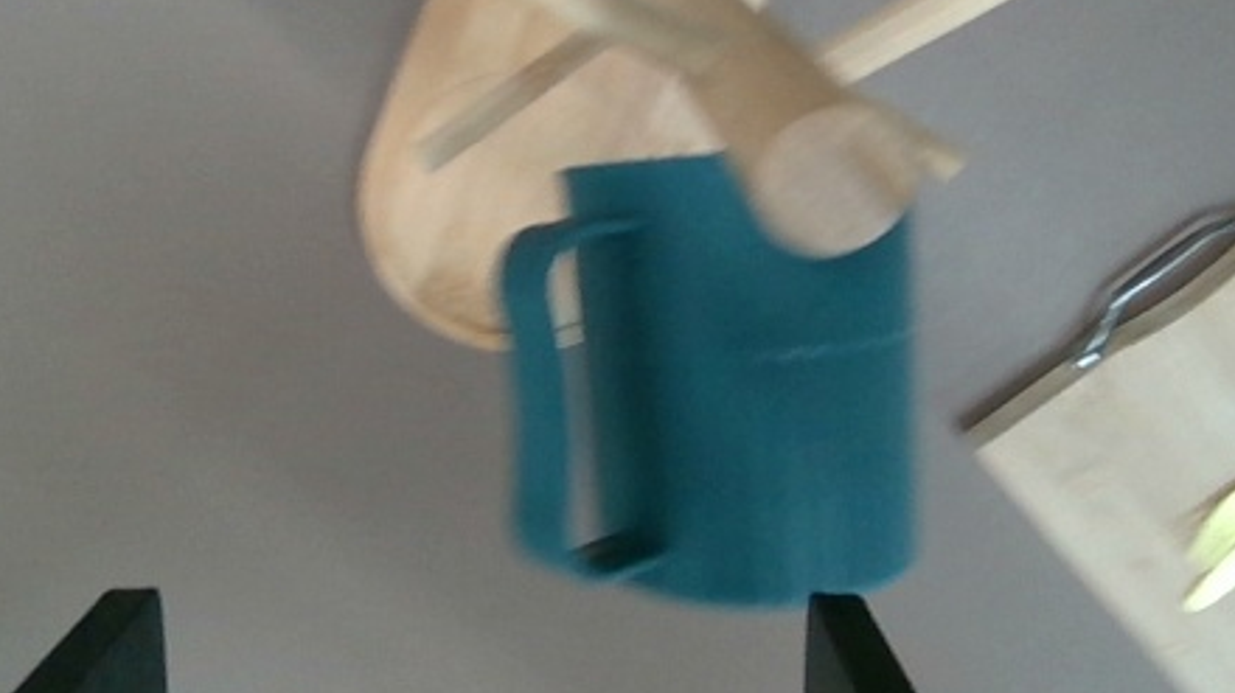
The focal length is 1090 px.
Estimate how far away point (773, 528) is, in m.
0.224
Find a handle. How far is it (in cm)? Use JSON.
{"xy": [616, 554], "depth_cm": 23.5}
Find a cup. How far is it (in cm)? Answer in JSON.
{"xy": [742, 464], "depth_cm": 22.4}
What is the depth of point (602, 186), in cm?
23.4
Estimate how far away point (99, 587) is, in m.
0.539
